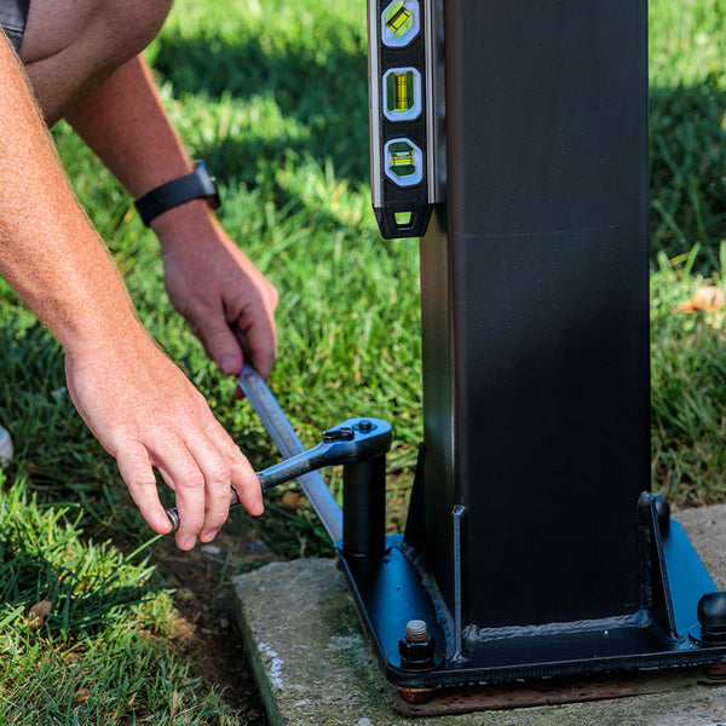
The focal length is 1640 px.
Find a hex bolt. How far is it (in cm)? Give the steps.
Location: (416, 646)
Opposite edges: (415, 620), (419, 669)
Size in pixels = sqrt((419 - 415)^2 + (669 - 620)^2) = 49 px
Actual size: about 3.8 cm
Distance from the camera = focal length * actual size / size in pixels = 1640 * 3.8 / 49 = 127.2 cm
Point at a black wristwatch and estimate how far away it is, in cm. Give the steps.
Location: (179, 194)
Opposite edges: (137, 209), (214, 180)
Size in pixels = sqrt((214 - 137)^2 + (209 - 180)^2) = 82 px
Actual size: about 8.0 cm
Distance from the camera = focal length * actual size / size in pixels = 1640 * 8.0 / 82 = 160.0 cm
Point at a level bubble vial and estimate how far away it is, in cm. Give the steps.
Location: (402, 94)
Opposite edges: (402, 120), (403, 68)
Size in pixels = sqrt((403 - 402)^2 + (120 - 68)^2) = 52 px
Actual size: about 3.9 cm
Distance from the camera = focal length * actual size / size in pixels = 1640 * 3.9 / 52 = 123.0 cm
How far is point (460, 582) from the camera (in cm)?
125.9
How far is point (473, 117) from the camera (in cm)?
119.9
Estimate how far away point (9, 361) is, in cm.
177.1
